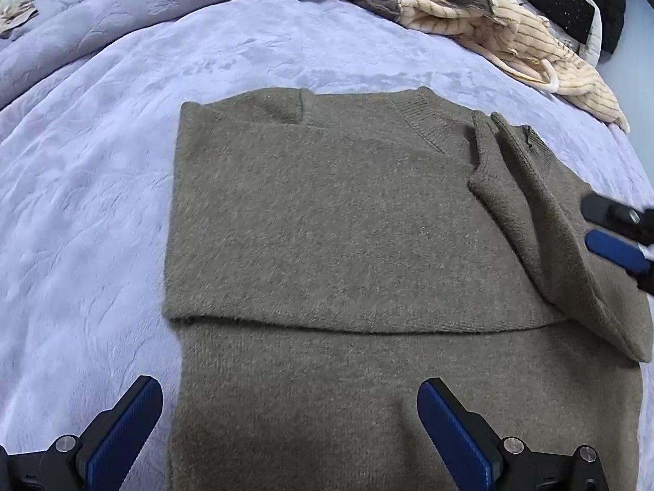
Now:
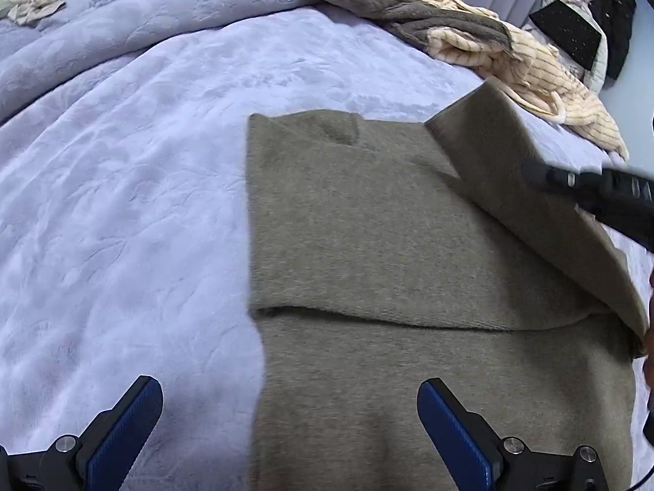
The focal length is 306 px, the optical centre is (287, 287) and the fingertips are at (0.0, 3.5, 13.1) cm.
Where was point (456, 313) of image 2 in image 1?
[415, 314]
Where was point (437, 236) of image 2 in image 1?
[394, 221]
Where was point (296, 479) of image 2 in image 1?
out of view
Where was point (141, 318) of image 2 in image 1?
[67, 330]
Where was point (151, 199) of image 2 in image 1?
[82, 206]
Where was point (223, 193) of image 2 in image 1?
[150, 191]
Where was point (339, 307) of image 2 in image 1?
[255, 315]
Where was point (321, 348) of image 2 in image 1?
[241, 361]
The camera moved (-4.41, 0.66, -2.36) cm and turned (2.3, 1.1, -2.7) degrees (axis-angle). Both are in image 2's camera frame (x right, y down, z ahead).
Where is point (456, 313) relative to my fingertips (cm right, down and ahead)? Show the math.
Same point in image 1: (415, 314)
Lens distortion: too large to triangulate
Estimated depth ≈ 17.0 cm
Right of the camera ≈ 10.6 cm
Down from the camera ≈ 1.6 cm
Offset = (right, down, depth) - fingertips = (10.6, 1.6, 17.0) - (0.0, 3.5, 13.1) = (10.6, -1.9, 3.9) cm
If I closed now, would that point be between the fingertips? no
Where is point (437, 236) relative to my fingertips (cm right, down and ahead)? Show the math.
Same point in image 1: (394, 221)
Lens distortion: too large to triangulate
Estimated depth ≈ 19.3 cm
Right of the camera ≈ 10.4 cm
Down from the camera ≈ -3.5 cm
Offset = (right, down, depth) - fingertips = (10.4, -3.5, 19.3) - (0.0, 3.5, 13.1) = (10.4, -7.0, 6.2) cm
If I closed now, would that point be between the fingertips? no
